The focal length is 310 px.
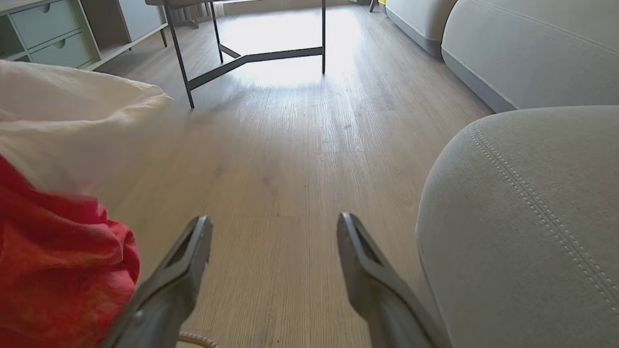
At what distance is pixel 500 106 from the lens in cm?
103.2

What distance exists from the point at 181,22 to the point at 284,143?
2.516 meters

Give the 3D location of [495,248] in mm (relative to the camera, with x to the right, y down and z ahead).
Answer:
(186, 75, 339)

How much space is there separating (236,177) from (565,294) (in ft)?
2.590

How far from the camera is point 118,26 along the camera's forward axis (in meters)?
1.715

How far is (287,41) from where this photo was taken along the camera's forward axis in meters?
2.065

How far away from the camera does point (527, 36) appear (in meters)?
0.891

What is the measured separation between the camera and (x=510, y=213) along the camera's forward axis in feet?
1.089

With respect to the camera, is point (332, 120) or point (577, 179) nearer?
point (577, 179)

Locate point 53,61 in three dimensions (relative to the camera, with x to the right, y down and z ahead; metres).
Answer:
(-1.131, -0.502, 1.246)

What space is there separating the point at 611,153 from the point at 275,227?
588 mm

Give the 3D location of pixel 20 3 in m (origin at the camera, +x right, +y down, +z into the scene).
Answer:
(-1.128, -0.674, 1.066)

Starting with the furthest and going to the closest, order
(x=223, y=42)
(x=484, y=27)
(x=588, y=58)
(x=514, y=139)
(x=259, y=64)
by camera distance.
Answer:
(x=223, y=42) → (x=259, y=64) → (x=484, y=27) → (x=588, y=58) → (x=514, y=139)

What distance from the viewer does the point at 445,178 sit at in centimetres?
45.2

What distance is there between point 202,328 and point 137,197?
0.492 metres

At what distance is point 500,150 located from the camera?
38.1cm

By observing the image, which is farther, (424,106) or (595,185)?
(424,106)

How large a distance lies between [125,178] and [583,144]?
41.51 inches

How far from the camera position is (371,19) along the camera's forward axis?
7.897ft

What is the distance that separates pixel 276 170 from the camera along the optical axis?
0.941 m

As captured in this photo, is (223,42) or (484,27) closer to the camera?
(484,27)

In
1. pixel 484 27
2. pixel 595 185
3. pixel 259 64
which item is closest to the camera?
pixel 595 185

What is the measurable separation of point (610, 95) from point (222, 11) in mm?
3220
